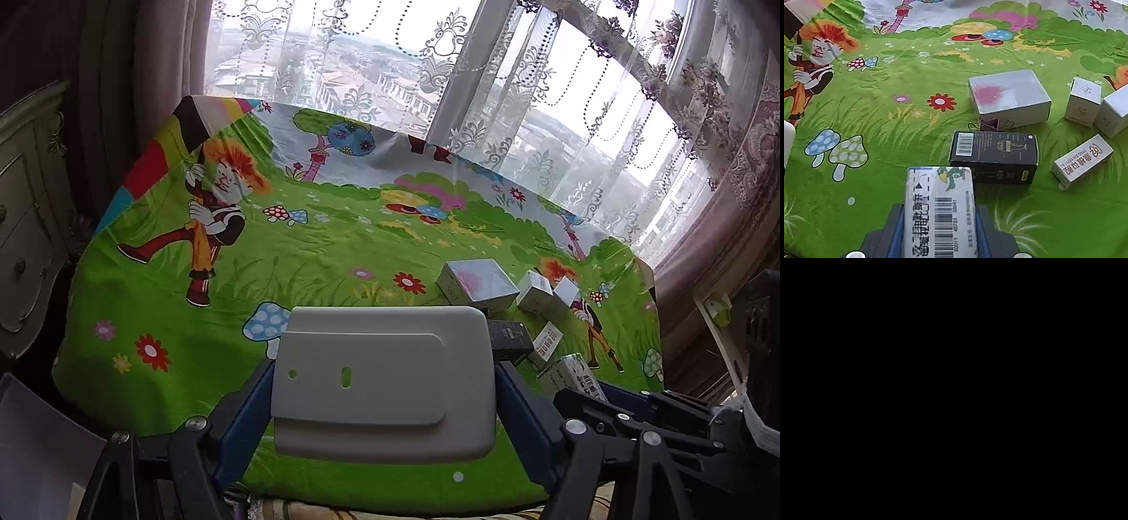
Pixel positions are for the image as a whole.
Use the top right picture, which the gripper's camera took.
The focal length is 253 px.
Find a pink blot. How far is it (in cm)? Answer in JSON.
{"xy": [987, 94], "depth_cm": 28.7}
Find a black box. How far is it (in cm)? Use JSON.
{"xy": [994, 156], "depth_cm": 23.1}
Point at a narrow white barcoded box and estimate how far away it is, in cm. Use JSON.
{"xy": [942, 242], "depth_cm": 10.1}
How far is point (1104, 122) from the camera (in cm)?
26.7
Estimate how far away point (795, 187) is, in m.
0.280
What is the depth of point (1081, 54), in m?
0.374
